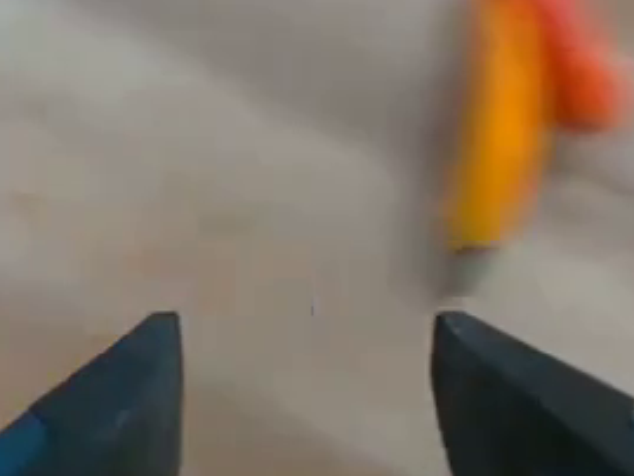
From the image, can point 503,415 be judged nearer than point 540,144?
Yes

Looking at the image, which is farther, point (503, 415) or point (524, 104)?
point (524, 104)

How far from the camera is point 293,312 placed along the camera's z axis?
16.6 cm

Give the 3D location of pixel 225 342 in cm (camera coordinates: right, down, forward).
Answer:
(-2.0, 2.3, 16.5)

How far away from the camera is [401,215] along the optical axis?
16.6 centimetres

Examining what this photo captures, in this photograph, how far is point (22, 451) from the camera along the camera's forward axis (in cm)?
6.4

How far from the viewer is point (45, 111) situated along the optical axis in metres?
0.157

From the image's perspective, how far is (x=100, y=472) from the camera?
0.062 metres

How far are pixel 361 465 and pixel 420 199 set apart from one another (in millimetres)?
59

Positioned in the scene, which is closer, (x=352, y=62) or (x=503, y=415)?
(x=503, y=415)

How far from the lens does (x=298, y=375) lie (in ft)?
0.549

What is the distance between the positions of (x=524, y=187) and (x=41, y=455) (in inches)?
4.67

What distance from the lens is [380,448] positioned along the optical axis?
6.71 inches

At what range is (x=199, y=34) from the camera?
159mm

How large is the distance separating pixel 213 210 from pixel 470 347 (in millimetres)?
82

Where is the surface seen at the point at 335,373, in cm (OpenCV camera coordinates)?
(0.4, 2.9, 16.8)

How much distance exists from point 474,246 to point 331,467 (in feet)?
0.188

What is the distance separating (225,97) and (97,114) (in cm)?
2.7

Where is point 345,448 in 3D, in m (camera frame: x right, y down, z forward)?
(0.006, 0.046, 0.170)

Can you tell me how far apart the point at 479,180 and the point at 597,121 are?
28 mm

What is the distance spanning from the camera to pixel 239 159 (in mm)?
162
